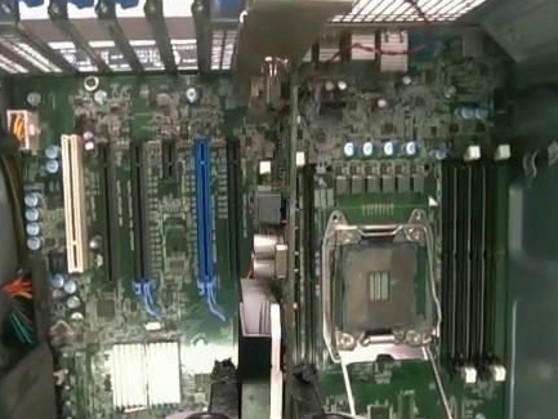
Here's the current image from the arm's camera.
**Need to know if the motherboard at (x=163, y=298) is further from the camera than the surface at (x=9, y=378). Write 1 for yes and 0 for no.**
1

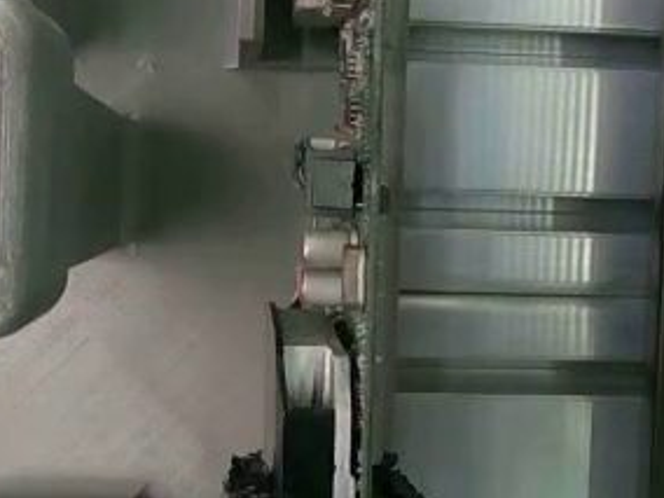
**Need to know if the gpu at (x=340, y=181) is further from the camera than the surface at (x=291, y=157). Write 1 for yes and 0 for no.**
0

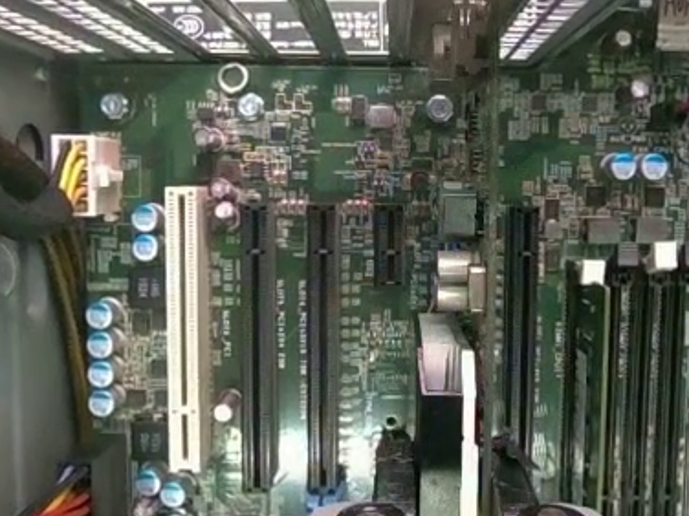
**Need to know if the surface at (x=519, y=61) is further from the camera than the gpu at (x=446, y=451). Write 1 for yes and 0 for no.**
1

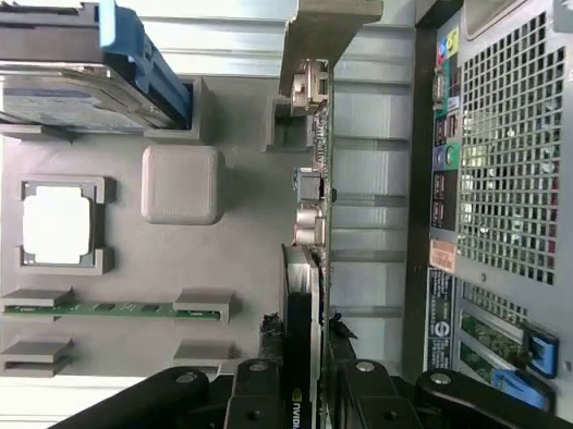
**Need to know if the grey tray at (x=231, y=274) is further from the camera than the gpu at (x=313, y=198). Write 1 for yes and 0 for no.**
1

